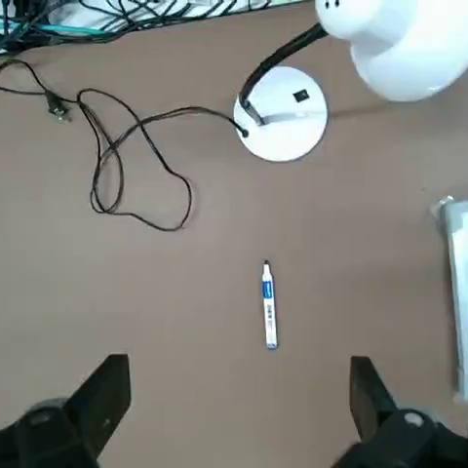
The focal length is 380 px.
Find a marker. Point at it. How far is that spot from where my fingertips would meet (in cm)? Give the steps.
Where the fingertips would meet: at (242, 362), depth ≈ 15.6 cm
Marker: at (269, 306), depth ≈ 58.2 cm
Ahead = object depth − fingertip depth = 58.2 − 15.6 = 42.6 cm
Right of the fingertips ≈ 2.0 cm
Down from the fingertips ≈ 5.3 cm
Distance = √(ahead² + right² + down²) = √(42.6² + 2.0² + 5.3²) = 43.0 cm
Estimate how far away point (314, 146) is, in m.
0.573
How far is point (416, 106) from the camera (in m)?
0.559
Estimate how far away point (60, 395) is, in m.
0.623
